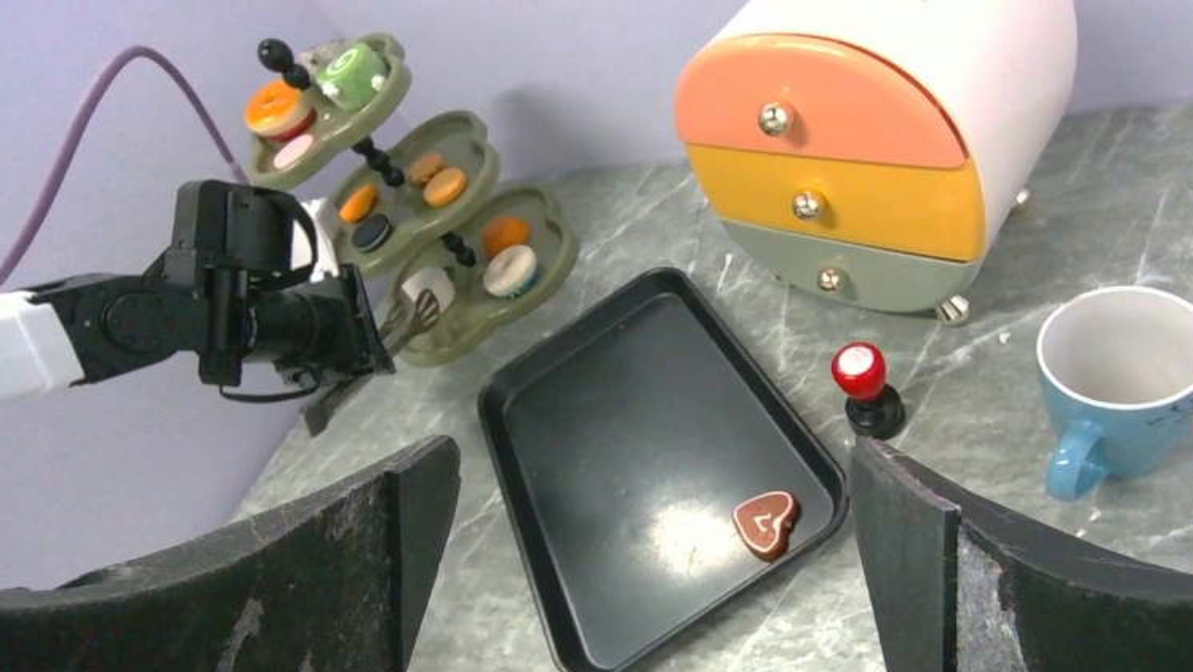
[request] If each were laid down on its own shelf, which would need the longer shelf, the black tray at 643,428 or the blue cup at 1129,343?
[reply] the black tray
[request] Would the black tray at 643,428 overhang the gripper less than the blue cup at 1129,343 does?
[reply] no
